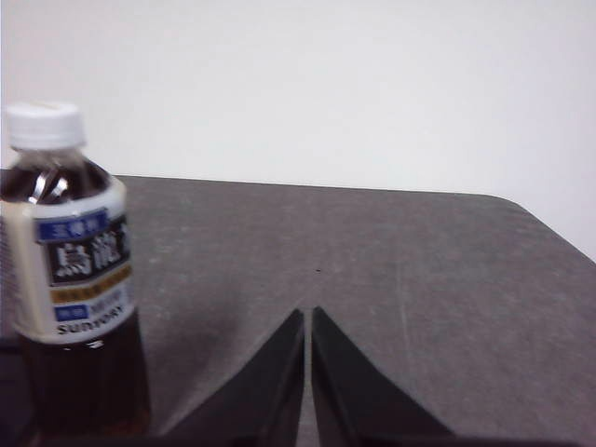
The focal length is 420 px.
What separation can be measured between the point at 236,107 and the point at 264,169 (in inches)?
4.45

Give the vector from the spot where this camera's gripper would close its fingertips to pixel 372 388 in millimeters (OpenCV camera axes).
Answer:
(11, 2, -44)

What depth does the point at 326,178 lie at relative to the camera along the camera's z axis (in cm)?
73.5

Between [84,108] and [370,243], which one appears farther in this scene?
[84,108]

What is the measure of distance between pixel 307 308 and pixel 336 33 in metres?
0.431

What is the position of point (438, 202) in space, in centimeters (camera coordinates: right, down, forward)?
(23.3, -3.5, 73.9)

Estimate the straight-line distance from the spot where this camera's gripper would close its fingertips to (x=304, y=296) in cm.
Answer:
31.5

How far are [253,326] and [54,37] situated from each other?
532mm

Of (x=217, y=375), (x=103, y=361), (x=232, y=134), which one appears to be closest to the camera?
(x=103, y=361)

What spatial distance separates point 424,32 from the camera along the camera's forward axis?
2.097 ft

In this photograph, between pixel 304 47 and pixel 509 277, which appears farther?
pixel 304 47

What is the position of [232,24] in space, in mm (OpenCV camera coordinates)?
(-107, -290, 619)

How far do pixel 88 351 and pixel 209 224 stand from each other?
356mm

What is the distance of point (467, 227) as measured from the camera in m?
0.642

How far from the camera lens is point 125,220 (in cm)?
21.4

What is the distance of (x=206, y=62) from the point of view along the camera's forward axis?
2.099ft

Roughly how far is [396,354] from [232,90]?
0.476m

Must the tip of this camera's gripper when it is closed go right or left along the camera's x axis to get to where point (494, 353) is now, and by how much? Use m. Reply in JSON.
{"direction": "right", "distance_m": 0.170}

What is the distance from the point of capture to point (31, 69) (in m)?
0.625

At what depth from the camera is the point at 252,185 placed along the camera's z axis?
723 millimetres

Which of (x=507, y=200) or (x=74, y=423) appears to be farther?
(x=507, y=200)

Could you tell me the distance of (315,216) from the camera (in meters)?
0.627

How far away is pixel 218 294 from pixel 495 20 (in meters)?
0.573

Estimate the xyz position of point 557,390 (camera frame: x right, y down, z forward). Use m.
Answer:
(0.208, 0.139, 0.347)

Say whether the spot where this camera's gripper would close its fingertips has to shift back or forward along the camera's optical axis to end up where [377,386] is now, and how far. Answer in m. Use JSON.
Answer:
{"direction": "back", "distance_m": 0.043}

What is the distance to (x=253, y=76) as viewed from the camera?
25.73 inches

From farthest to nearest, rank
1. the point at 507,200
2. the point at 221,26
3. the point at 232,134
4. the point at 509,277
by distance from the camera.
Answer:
the point at 507,200 → the point at 232,134 → the point at 221,26 → the point at 509,277
